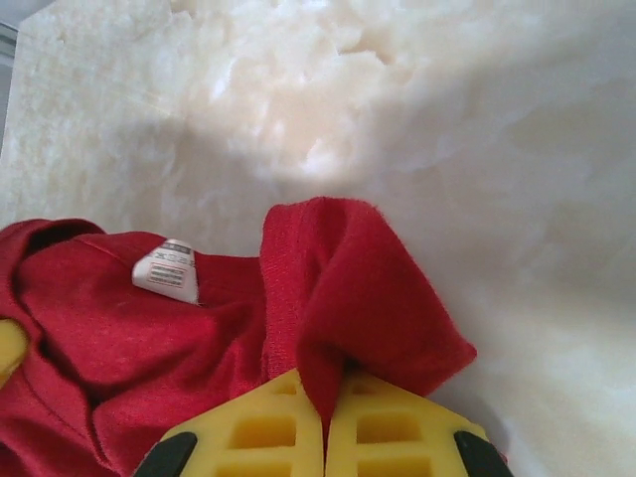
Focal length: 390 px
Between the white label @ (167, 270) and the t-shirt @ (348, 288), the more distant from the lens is the white label.
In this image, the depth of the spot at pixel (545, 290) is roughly 12 cm.
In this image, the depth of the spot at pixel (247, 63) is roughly 21 cm.
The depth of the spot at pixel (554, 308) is 12 cm.
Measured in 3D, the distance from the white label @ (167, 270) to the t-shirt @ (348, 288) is 9 cm.
